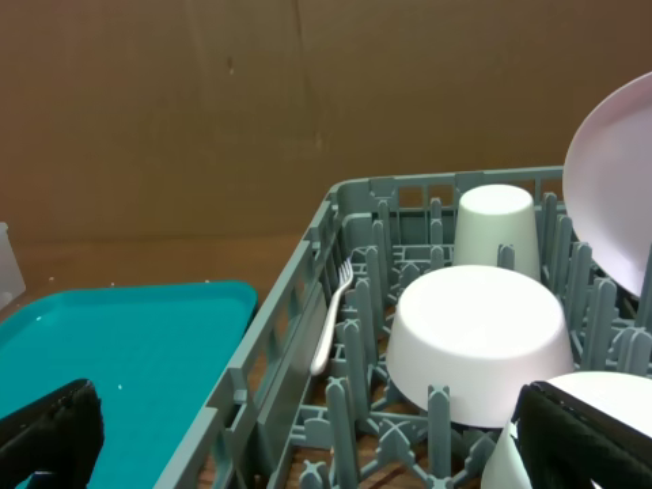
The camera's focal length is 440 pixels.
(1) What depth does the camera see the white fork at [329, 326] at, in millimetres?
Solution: 375 millimetres
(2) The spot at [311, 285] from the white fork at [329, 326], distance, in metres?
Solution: 0.038 metres
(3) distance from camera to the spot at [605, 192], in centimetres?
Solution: 35.4 centimetres
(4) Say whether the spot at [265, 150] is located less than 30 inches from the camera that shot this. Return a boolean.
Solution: True
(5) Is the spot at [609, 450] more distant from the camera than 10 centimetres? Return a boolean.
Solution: False
